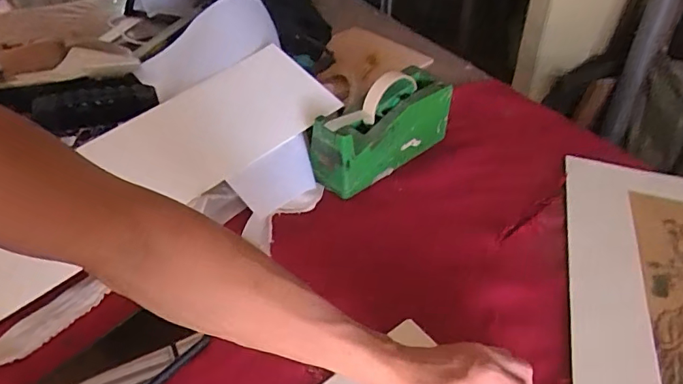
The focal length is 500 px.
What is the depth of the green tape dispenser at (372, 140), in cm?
66.8
